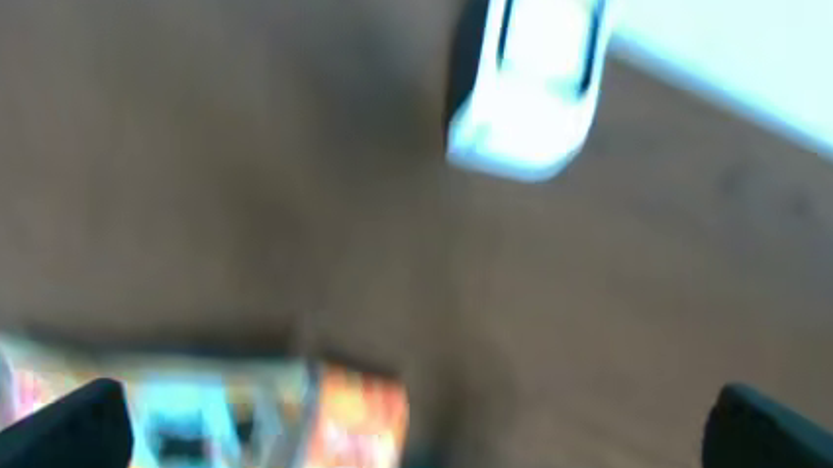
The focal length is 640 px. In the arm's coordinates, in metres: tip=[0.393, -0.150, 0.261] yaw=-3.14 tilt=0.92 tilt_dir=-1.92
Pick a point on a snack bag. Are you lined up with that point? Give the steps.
Snack bag: pixel (155, 425)
Going straight down, the gripper lands at: (205, 439)
Error right in the image: about -0.021 m
Error up in the image: about 0.004 m
Image right, in the arm's axes = (cos(yaw), sin(yaw)) = (cos(-3.14), sin(-3.14)) = (-1.000, -0.002)
Image up, in the arm's axes = (-sin(yaw), cos(yaw)) = (0.002, -1.000)
Move = error right * image right + error up * image up = -0.021 * (-1.000, -0.002) + 0.004 * (0.002, -1.000) = (0.021, -0.004) m
Goal = tip + move = (0.393, -0.150) + (0.021, -0.004) = (0.414, -0.154) m
Length of the move = sqrt(0.021^2 + (-0.004)^2) = 0.021 m
Lined up (within 0.02 m)? 0.021 >= 0.02, so no
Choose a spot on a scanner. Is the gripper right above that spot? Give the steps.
Scanner: pixel (534, 61)
Going straight down, the gripper lands at: (205, 439)
Error right in the image: about 0.171 m
Error up in the image: about 0.230 m
Image right, in the arm's axes = (cos(yaw), sin(yaw)) = (cos(-3.14), sin(-3.14)) = (-1.000, -0.002)
Image up, in the arm's axes = (-sin(yaw), cos(yaw)) = (0.002, -1.000)
Move = error right * image right + error up * image up = 0.171 * (-1.000, -0.002) + 0.230 * (0.002, -1.000) = (-0.171, -0.230) m
Goal = tip + move = (0.393, -0.150) + (-0.171, -0.230) = (0.222, -0.380) m
Length of the move = sqrt((-0.171)^2 + (-0.230)^2) = 0.287 m
Lined up (within 0.02 m)? 0.287 >= 0.02, so no
